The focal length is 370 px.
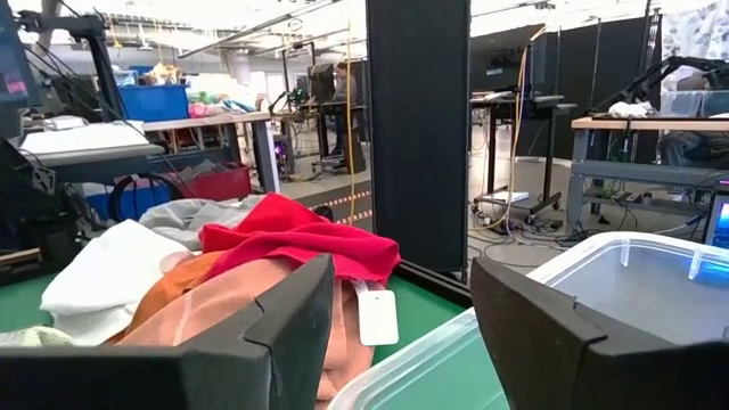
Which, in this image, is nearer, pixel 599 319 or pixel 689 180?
pixel 599 319

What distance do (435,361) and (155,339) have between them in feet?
0.876

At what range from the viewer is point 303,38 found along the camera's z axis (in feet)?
17.697

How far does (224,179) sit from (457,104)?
1971 millimetres

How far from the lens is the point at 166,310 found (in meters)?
0.327

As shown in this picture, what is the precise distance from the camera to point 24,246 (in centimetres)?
60.9

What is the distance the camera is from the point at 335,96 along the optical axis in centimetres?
513.2

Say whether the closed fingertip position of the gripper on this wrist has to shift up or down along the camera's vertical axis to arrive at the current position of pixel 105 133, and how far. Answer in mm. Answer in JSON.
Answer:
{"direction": "up", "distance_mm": 254}

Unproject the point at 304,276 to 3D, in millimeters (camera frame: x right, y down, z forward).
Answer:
(-16, 17, 88)

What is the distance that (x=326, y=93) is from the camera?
5125 millimetres

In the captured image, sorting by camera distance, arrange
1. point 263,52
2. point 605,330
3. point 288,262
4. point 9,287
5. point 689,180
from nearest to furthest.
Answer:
point 605,330 < point 288,262 < point 9,287 < point 689,180 < point 263,52

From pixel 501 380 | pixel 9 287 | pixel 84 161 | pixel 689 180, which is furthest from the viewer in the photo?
pixel 689 180

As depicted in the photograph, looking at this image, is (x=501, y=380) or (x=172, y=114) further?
(x=172, y=114)

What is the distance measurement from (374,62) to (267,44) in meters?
3.955

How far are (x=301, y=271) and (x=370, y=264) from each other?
1.089 feet

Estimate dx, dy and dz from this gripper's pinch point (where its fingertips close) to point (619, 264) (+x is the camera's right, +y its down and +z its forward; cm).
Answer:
(15.7, 2.0, 13.5)

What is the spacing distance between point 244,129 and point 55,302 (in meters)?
3.235

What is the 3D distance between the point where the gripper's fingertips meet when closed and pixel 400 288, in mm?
357

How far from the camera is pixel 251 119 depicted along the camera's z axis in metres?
2.908

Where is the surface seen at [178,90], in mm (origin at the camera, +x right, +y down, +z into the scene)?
(-1364, -829, 2591)

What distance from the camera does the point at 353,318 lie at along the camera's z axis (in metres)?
0.339

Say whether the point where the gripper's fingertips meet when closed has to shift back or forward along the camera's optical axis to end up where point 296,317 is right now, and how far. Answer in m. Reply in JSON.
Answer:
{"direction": "back", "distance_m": 0.038}

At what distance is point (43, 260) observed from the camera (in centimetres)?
59.6

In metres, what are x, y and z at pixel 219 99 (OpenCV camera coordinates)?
(-1.248, -0.889, 3.023)

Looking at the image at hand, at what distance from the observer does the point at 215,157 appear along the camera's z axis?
319.5 cm

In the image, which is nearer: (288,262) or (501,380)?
(501,380)

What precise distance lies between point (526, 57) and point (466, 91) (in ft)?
5.657
